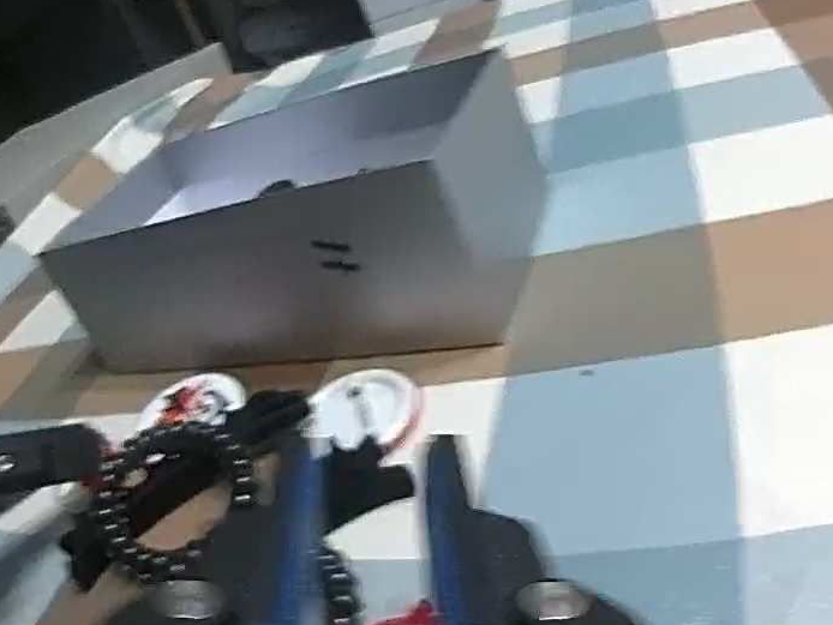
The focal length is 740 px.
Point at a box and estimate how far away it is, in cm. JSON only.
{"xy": [371, 217], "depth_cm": 21.3}
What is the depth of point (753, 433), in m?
0.153
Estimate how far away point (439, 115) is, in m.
0.290
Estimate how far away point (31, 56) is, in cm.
215.0
